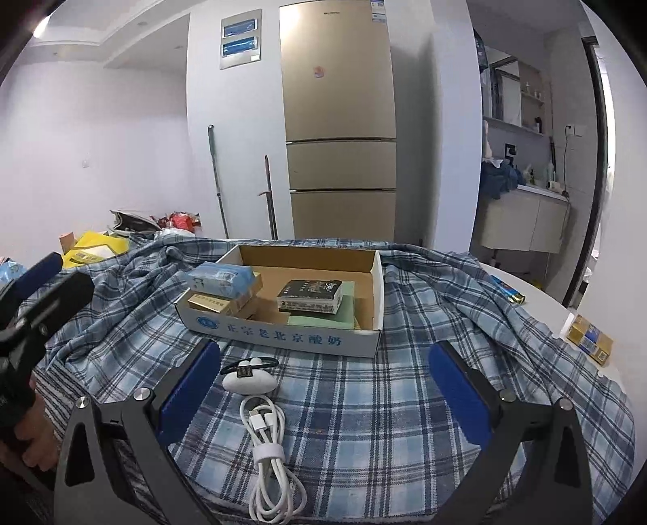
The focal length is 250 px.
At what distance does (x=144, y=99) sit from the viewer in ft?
6.36

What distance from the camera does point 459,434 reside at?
15.2 centimetres

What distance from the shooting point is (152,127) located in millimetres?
2214

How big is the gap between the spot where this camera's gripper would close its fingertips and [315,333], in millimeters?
110

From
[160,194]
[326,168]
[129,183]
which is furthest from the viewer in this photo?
[160,194]

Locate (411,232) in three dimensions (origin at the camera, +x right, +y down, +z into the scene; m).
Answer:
(0.642, -0.272, 1.707)

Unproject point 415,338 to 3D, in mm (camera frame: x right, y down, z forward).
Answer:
(108, 79, 266)

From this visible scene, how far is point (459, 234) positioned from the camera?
1.26 meters

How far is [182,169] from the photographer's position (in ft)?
9.33

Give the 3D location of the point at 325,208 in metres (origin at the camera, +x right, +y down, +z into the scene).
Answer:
(0.015, -0.308, 1.222)

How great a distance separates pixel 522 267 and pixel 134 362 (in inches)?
98.80

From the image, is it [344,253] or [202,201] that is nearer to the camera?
[344,253]

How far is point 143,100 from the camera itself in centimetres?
193.0

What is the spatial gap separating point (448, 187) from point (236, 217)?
4.928 feet

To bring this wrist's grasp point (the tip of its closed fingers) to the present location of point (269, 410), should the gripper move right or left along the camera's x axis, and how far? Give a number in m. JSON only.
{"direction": "left", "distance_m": 0.048}

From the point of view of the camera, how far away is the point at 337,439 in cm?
16.6

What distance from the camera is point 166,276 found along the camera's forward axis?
1.282 feet

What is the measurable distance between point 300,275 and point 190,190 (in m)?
3.39

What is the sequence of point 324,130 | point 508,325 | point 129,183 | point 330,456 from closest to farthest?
point 330,456
point 508,325
point 324,130
point 129,183

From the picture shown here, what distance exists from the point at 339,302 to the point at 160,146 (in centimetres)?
344.9

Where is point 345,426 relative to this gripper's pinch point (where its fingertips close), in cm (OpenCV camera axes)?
(1.8, 9.4, 4.7)

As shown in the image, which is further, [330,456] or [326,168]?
[326,168]

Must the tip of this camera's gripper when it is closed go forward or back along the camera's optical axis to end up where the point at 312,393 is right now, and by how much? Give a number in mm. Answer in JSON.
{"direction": "forward", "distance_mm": 81}

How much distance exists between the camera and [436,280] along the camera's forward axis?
356 millimetres

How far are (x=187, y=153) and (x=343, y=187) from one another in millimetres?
2888

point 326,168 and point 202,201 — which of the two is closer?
point 326,168

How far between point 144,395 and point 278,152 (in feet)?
5.74
